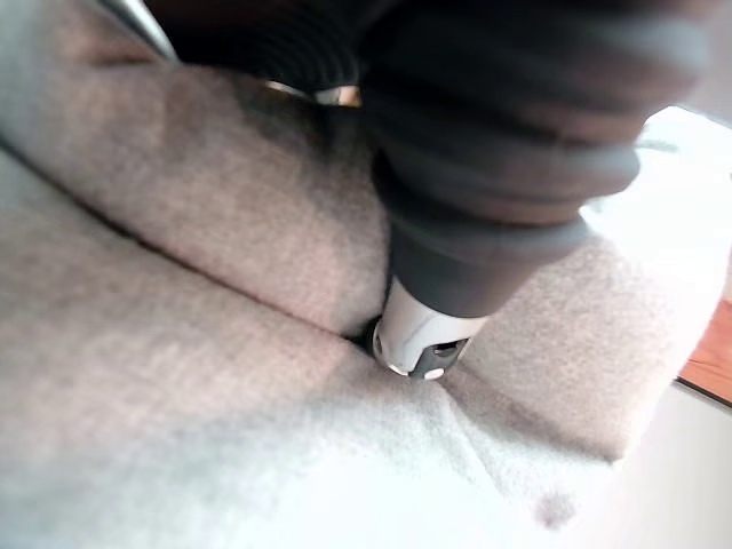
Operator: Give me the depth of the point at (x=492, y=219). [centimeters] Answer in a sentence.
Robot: In camera coordinates, the point at (x=492, y=219) has a depth of 5.2 cm.
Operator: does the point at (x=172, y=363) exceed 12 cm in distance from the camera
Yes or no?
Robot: no
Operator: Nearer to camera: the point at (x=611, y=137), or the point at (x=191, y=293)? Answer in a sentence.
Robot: From the camera's viewpoint, the closer of the point at (x=611, y=137) and the point at (x=191, y=293) is the point at (x=611, y=137).
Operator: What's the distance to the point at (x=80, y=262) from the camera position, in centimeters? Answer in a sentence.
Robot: Measured from the camera, the point at (x=80, y=262) is 6.1 cm away.
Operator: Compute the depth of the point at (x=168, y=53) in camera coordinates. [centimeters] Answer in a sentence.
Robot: The camera depth at the point at (x=168, y=53) is 6.8 cm.
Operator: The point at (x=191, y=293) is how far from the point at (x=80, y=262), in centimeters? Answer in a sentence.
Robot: Going straight from the point at (x=80, y=262) to the point at (x=191, y=293) covers 1.8 cm.
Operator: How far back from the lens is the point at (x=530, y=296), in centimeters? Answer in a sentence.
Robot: The z-distance from the camera to the point at (x=530, y=296) is 7.8 cm.
